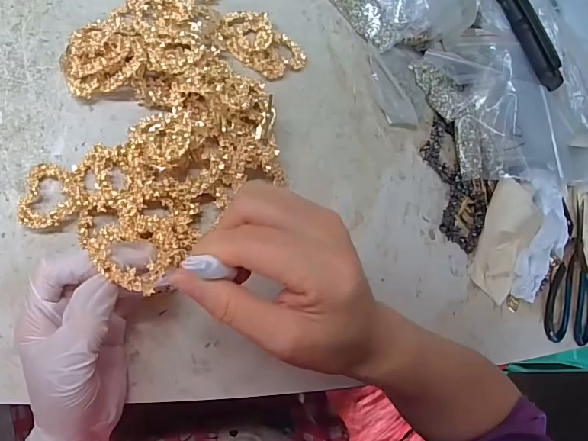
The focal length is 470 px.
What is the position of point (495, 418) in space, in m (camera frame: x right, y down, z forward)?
(0.171, 0.137, 0.323)

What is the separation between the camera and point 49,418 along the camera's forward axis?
224 millimetres

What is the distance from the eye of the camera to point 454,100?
422mm

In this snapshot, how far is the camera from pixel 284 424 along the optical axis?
0.442 metres

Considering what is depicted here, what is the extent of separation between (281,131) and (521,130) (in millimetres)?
231

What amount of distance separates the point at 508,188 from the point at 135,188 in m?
0.330

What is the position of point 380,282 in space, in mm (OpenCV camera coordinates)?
(72, 47, 380)

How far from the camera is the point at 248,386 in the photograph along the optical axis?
325 mm

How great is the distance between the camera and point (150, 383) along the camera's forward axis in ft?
0.983

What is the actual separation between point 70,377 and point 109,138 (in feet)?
0.576

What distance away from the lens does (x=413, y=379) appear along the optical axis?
0.281 m

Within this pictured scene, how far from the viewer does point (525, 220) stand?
0.408m

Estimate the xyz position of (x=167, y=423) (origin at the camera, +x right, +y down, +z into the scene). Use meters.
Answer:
(-0.120, 0.207, 0.435)

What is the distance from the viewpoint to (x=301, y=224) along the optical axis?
0.221m

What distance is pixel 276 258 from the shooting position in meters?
0.213
